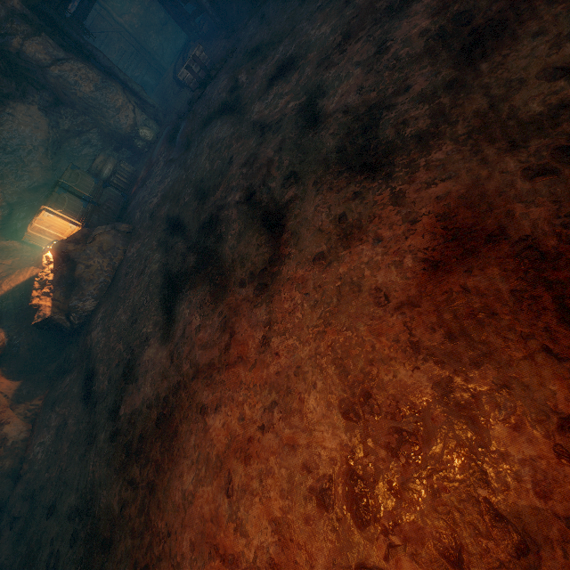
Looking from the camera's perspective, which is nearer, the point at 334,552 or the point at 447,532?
the point at 447,532

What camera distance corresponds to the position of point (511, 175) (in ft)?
6.79

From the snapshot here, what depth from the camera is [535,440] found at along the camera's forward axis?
4.96ft

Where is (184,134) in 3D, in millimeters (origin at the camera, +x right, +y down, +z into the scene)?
(-2966, -4443, 8438)

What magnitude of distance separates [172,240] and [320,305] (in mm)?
4447

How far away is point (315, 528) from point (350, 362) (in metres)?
1.17

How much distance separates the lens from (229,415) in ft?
9.66

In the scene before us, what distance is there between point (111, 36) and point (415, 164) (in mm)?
21694

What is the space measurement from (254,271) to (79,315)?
240 inches

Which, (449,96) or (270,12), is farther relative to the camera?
(270,12)

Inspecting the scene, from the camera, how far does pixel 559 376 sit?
1531 mm

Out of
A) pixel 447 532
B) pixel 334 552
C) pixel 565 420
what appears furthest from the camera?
pixel 334 552

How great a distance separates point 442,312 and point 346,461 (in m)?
1.27

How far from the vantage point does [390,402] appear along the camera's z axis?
2.02 m

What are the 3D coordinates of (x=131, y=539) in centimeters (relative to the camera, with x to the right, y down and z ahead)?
(-169, 280, 314)

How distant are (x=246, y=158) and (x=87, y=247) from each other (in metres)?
5.31

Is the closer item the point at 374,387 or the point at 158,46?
the point at 374,387

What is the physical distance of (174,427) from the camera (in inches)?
136

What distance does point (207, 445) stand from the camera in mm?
2965

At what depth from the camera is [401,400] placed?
1.99m

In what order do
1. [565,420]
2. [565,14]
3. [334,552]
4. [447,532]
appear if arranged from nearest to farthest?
[565,420], [447,532], [334,552], [565,14]

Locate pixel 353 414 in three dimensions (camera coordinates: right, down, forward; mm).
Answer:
(515, 980, 2154)

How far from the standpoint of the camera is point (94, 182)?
920 cm
